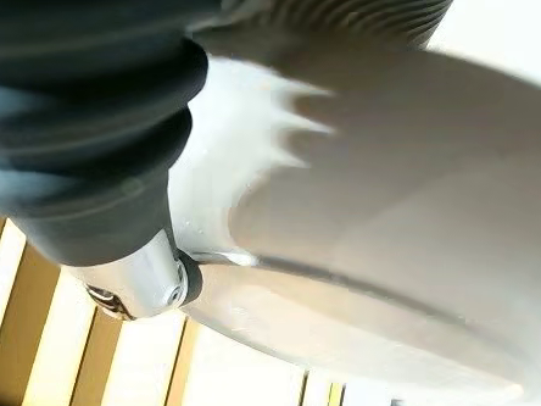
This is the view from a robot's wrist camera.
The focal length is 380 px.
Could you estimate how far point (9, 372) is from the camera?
74.7 centimeters

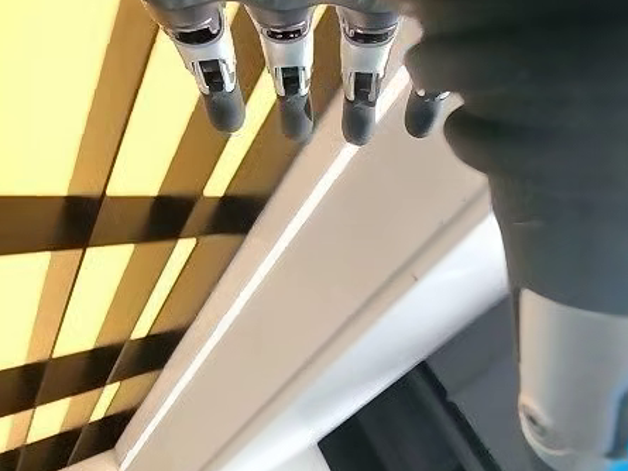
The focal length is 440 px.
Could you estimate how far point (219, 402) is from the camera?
117.2 centimeters

